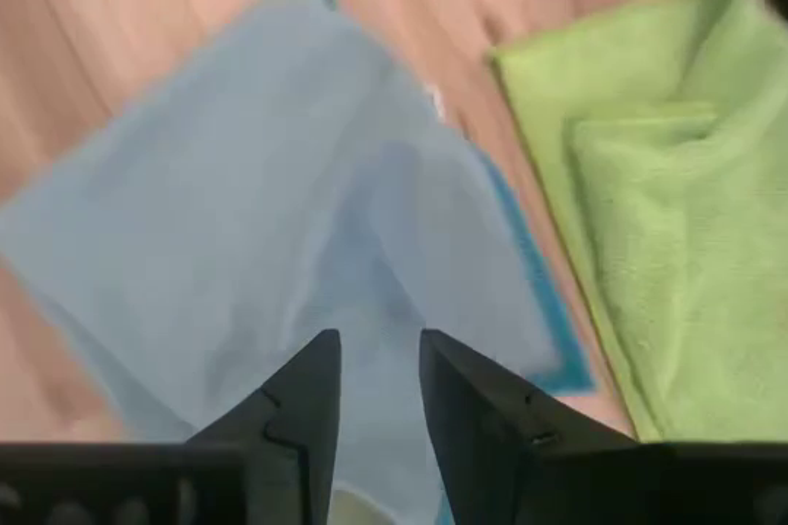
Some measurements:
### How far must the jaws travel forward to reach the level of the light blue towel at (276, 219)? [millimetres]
Looks like 109 mm.

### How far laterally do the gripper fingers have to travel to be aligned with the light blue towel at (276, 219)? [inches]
I'd say 1.4 in to the left.

